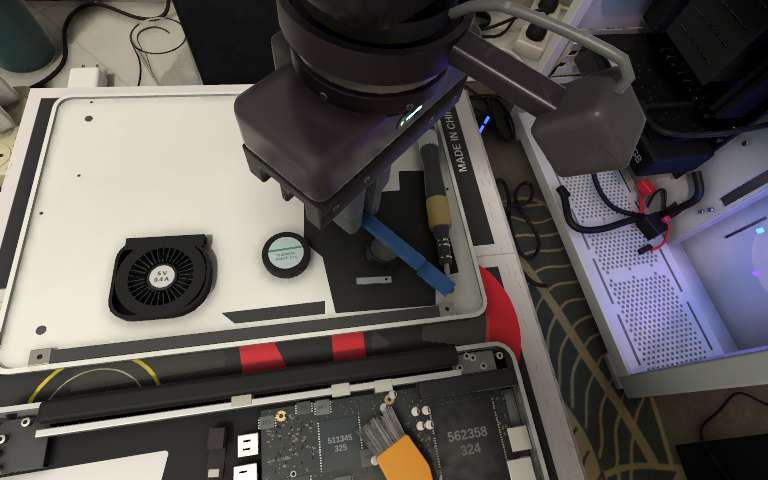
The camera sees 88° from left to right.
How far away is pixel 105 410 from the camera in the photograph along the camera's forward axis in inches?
8.74

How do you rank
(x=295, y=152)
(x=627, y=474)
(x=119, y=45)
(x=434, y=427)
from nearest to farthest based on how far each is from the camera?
1. (x=295, y=152)
2. (x=434, y=427)
3. (x=627, y=474)
4. (x=119, y=45)

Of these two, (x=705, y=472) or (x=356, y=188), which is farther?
(x=705, y=472)

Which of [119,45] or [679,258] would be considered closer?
[679,258]

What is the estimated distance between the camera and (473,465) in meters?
0.239

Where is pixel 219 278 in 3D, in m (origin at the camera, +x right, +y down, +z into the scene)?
(-0.117, 0.027, 0.284)

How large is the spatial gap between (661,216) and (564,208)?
0.441ft

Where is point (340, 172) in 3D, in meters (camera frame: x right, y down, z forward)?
(-0.017, -0.026, 0.152)

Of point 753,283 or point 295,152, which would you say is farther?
point 753,283

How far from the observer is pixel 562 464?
0.259 m

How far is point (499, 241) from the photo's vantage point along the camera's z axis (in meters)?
0.325

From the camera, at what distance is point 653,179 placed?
573 mm

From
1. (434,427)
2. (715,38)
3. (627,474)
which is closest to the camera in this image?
(434,427)

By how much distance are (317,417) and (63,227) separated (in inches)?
8.94

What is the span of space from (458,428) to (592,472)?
316 mm

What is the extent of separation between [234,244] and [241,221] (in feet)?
0.064

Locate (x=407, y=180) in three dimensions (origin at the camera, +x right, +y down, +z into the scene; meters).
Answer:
(0.020, -0.050, 0.338)

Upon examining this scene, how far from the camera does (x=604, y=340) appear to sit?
509mm

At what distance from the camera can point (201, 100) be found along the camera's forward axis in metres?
0.349

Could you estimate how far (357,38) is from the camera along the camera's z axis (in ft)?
0.411

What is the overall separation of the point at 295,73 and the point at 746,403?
66.6 centimetres

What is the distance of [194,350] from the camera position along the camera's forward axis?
0.849 ft

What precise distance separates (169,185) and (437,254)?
215 mm
